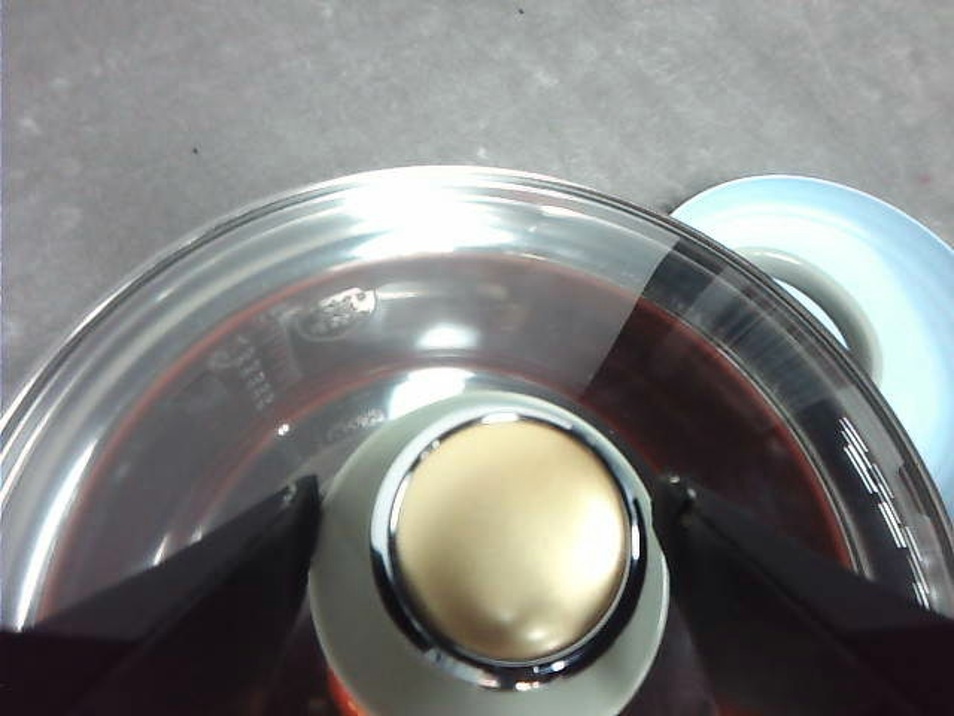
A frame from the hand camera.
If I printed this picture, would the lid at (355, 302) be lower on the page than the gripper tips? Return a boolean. False.
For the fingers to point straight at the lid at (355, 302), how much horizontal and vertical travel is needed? Move 0.041 metres left and 0.015 metres up.
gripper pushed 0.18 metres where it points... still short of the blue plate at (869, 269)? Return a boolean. True
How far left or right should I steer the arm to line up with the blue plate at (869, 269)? My estimate is 0.215 metres right.
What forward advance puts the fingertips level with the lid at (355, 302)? Something like 0.089 metres.
